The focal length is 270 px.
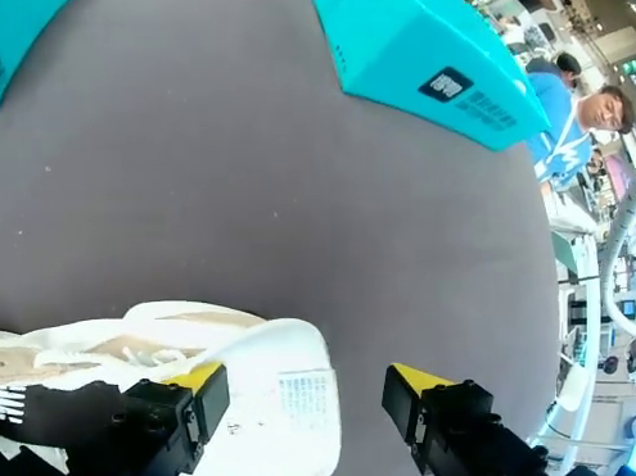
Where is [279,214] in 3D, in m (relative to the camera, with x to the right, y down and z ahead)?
(-0.030, -0.018, 0.210)

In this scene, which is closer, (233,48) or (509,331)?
(233,48)

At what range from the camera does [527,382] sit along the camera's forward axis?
0.359m

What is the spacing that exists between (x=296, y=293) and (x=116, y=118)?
0.705ft

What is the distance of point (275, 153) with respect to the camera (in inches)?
8.67

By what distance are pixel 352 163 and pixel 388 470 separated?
12.70 inches

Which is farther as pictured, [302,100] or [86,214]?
[302,100]

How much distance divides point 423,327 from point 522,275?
299 millimetres

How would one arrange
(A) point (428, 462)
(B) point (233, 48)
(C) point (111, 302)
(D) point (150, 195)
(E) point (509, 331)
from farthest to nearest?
1. (E) point (509, 331)
2. (B) point (233, 48)
3. (D) point (150, 195)
4. (C) point (111, 302)
5. (A) point (428, 462)

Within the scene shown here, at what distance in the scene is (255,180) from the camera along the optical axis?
20.7 cm

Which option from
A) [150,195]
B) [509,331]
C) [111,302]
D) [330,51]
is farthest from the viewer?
[509,331]

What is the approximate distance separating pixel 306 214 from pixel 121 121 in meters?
0.182

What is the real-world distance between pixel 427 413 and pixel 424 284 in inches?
8.28

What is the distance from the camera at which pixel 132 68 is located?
0.176 m

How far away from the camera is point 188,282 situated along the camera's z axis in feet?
0.559

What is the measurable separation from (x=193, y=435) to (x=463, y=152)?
446mm

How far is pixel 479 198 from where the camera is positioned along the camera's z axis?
0.354 meters

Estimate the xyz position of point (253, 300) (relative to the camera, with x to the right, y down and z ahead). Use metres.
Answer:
(-0.046, 0.045, 0.188)

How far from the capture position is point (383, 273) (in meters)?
0.242

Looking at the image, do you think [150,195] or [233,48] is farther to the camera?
[233,48]

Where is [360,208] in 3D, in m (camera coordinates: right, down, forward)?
(0.039, -0.027, 0.246)

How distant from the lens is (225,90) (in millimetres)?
212

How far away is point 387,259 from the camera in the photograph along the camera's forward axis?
0.811 feet
